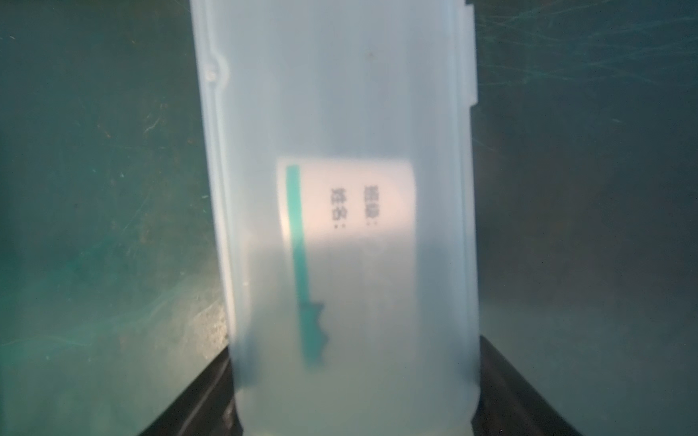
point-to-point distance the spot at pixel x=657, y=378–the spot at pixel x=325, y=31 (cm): 22.9
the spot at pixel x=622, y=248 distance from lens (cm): 14.8
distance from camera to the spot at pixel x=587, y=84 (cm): 14.6
